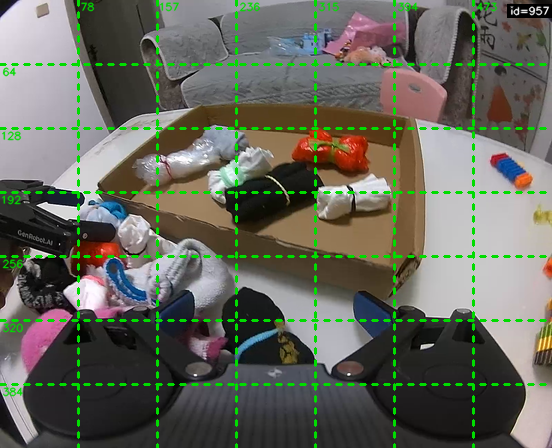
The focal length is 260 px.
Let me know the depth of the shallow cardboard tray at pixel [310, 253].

15.0 centimeters

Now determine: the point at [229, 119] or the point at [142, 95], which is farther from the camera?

the point at [142, 95]

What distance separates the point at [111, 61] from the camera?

155.6 centimeters

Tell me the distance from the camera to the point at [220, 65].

121.3 centimeters

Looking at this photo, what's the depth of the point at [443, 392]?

4.0 centimeters

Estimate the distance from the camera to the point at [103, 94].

184.7 centimeters

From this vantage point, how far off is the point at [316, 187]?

22.5 centimeters

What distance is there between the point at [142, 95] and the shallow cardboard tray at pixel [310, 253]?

240.0 centimeters

